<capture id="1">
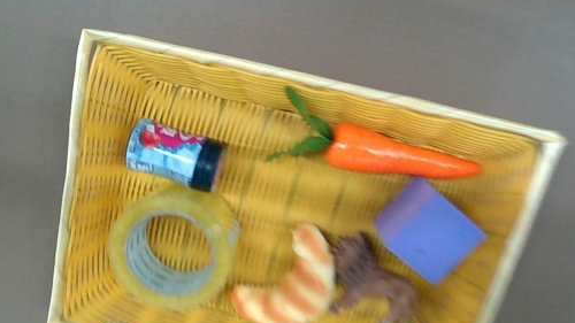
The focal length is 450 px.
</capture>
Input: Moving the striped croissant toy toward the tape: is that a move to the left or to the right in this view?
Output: Left.
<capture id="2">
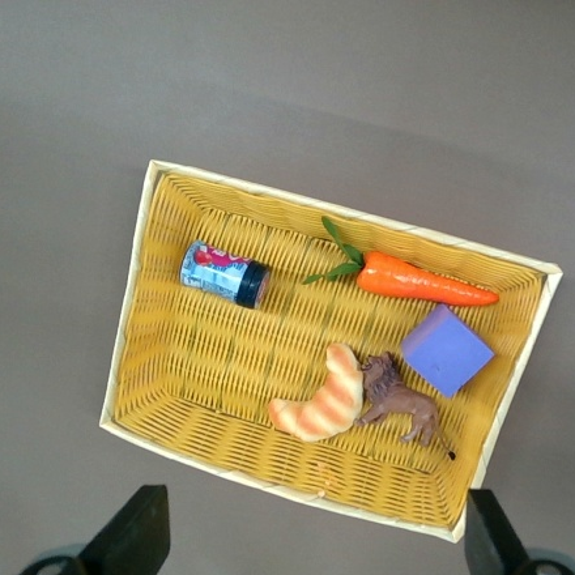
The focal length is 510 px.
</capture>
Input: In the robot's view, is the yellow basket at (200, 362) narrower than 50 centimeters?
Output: Yes.
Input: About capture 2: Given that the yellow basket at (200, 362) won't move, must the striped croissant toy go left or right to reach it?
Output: Left.
